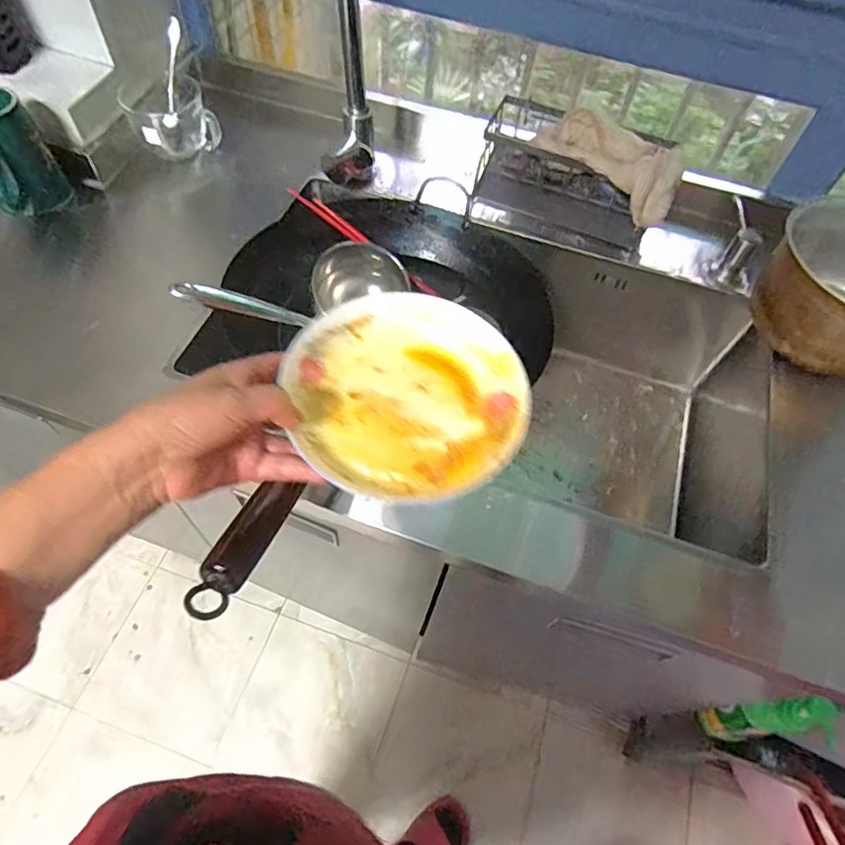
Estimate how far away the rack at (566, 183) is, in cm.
74.7
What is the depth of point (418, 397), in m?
0.380
